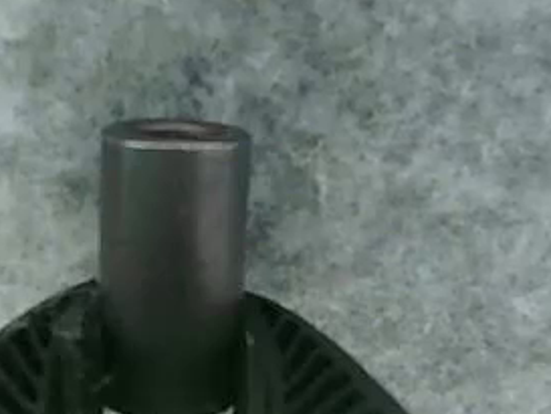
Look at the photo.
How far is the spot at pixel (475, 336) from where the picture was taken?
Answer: 5.3 in.
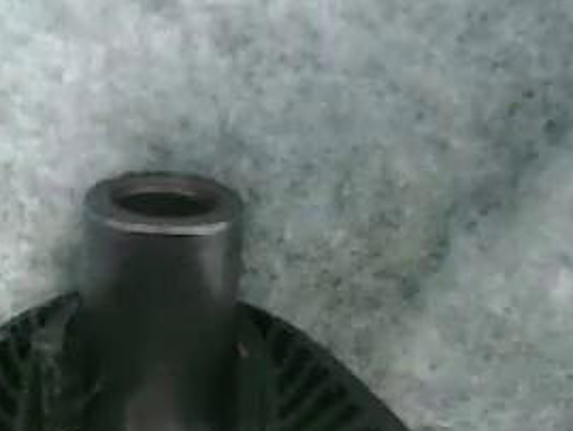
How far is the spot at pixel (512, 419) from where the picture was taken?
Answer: 5.1 in.
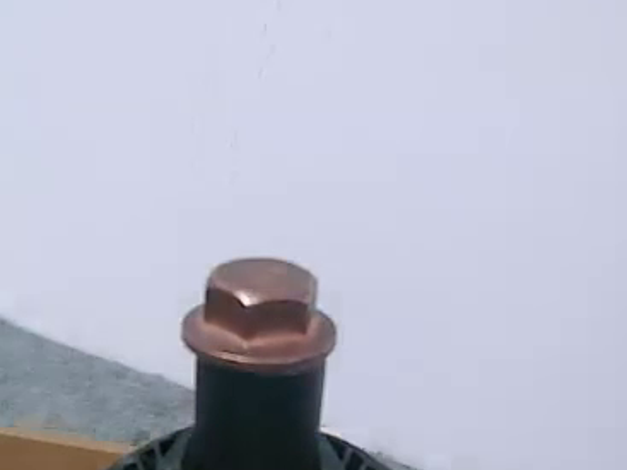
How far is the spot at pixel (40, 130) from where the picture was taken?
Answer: 17.3 in.
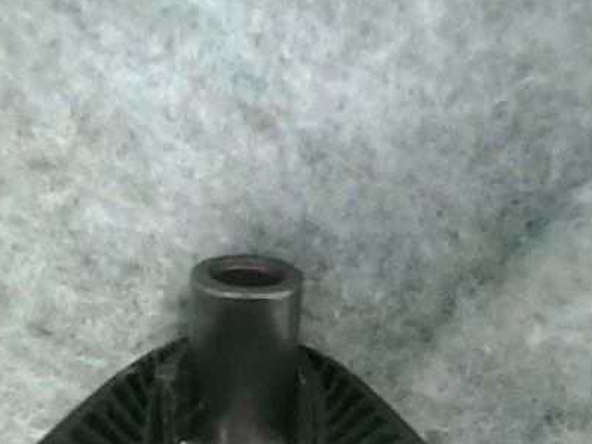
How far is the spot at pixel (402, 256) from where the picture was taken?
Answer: 4.6 in.
